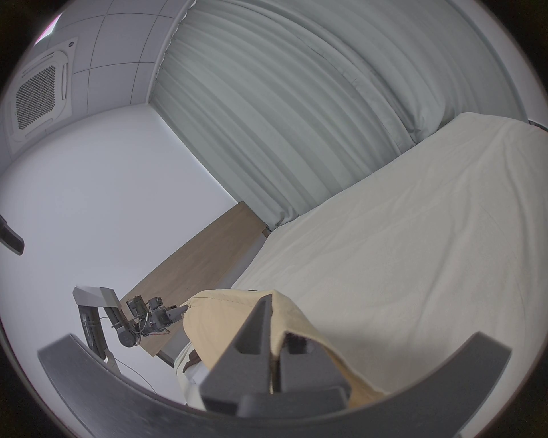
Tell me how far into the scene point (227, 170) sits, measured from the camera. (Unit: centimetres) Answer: Looks like 142 cm.
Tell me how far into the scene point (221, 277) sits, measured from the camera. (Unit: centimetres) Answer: Looks like 108 cm.
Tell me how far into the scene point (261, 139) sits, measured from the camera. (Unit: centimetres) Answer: Looks like 111 cm.
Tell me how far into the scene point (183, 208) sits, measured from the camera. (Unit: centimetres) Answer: Looks like 121 cm.
